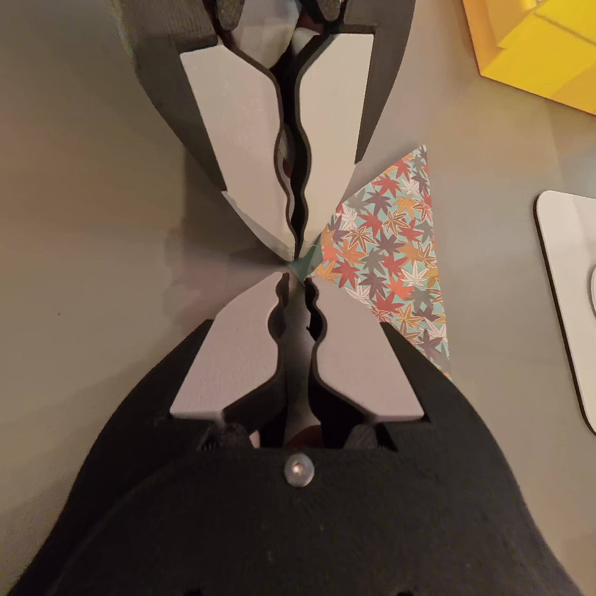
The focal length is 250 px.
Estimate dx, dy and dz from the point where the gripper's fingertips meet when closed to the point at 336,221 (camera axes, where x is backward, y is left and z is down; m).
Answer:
(-0.014, -0.024, -0.037)

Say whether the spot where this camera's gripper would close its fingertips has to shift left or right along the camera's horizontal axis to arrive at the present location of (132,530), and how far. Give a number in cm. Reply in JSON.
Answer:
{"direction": "left", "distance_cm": 2.8}

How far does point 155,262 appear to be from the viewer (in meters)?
0.127

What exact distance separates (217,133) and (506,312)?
0.774 ft

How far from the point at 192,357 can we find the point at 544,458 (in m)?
0.260

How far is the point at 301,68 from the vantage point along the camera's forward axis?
8.4cm

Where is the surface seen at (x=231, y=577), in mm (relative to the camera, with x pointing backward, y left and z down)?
(-37, 10, 42)

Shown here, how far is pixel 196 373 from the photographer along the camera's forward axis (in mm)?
72

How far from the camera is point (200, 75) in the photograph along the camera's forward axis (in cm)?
7.6

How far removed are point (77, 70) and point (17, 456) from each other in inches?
7.26

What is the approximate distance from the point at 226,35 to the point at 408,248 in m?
0.143

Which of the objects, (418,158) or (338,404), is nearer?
(338,404)

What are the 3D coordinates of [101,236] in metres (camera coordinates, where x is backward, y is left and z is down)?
(-0.121, 0.095, -0.030)

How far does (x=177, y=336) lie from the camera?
0.407 feet

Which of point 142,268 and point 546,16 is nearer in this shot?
point 142,268

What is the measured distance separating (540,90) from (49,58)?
16.63 inches

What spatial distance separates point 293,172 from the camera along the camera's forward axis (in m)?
0.118

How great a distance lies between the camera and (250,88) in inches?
3.21

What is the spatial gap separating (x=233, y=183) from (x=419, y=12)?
0.296m

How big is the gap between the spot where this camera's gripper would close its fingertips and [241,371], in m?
0.078

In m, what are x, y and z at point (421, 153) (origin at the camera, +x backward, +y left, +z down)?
(-0.187, -0.092, -0.108)

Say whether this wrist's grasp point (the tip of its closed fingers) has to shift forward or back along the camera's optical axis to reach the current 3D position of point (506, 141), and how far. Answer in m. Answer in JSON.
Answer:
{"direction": "forward", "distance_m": 0.100}

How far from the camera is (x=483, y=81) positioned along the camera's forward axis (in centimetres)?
24.8

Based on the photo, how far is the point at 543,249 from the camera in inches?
9.01

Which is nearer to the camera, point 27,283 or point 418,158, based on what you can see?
point 27,283

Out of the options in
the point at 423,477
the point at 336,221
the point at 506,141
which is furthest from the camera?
the point at 506,141

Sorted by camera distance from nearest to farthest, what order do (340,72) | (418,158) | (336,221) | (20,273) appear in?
(340,72) → (20,273) → (336,221) → (418,158)
